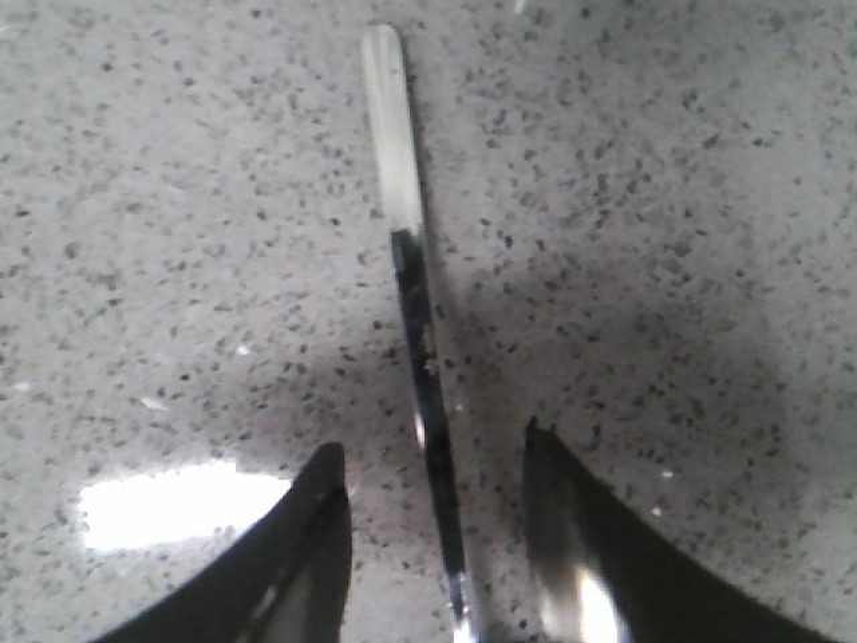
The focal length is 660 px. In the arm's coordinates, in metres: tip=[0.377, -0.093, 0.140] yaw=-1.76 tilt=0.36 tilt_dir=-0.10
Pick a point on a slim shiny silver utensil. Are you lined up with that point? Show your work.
Slim shiny silver utensil: at (382, 47)
Where the gripper would land: (444, 450)
Gap right in the image ≈ -0.012 m
Gap up in the image ≈ 0.088 m
Image right, in the arm's axes = (cos(yaw), sin(yaw)) = (cos(-1.76), sin(-1.76)) = (-0.188, -0.982)
Image up, in the arm's axes = (-sin(yaw), cos(yaw)) = (0.982, -0.188)
Move = gap right × image right + gap up × image up = -0.012 × (-0.188, -0.982) + 0.088 × (0.982, -0.188) = (0.089, -0.005) m
New position = tip + move = (0.377, -0.093) + (0.089, -0.005) = (0.466, -0.098) m
Length of the move = √(0.089² + (-0.005)²) = 0.089 m
Lined up (within 0.02 m)? 0.089 ≥ 0.02, so no
